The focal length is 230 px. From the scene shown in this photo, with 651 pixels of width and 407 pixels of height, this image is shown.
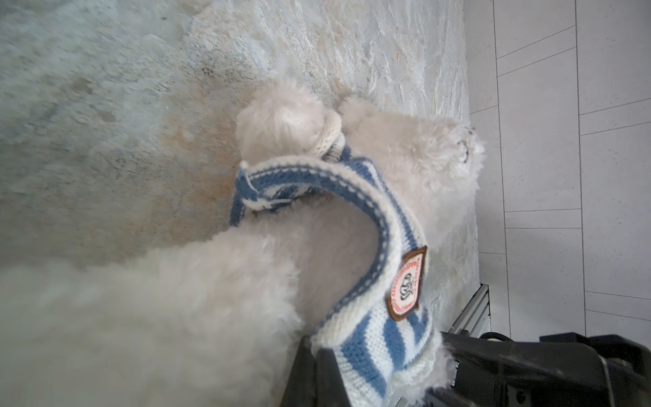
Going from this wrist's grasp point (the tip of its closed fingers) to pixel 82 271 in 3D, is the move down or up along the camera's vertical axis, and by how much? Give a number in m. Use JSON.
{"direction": "up", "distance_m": 0.029}

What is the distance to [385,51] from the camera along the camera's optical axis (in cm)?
27.7

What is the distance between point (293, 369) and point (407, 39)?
39.8cm

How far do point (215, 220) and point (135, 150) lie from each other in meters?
0.051

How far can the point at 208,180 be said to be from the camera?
0.135m

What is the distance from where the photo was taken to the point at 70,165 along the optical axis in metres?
0.098

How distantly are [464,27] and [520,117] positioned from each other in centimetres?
23.0

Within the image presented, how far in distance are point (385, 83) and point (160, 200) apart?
0.885 feet

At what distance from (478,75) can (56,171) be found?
757 millimetres

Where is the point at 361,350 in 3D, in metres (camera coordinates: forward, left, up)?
(0.087, -0.018, -0.048)

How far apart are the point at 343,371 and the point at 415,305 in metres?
0.050

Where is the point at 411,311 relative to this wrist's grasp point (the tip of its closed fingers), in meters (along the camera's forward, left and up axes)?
(0.014, -0.047, 0.008)

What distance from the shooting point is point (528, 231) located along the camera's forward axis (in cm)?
53.0

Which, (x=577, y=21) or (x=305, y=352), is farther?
(x=577, y=21)

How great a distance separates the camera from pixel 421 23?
1.159 ft

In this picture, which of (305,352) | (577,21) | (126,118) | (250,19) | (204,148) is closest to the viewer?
(305,352)

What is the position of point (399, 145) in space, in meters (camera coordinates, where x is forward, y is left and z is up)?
(0.153, -0.058, 0.045)

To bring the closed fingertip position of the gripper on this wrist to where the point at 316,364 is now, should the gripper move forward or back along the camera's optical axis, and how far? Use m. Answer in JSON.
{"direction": "back", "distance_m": 0.019}

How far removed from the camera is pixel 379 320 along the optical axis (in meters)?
0.091

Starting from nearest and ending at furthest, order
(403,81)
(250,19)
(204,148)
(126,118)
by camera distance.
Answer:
(126,118)
(204,148)
(250,19)
(403,81)

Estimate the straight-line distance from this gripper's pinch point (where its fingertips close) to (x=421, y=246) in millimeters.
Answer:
66

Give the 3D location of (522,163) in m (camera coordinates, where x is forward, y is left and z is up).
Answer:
(0.522, -0.481, 0.115)

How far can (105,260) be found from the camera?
105 mm

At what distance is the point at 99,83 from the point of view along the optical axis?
4.12 inches

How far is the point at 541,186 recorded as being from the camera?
0.504m

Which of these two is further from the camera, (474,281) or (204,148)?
(474,281)

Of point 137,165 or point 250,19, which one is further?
point 250,19
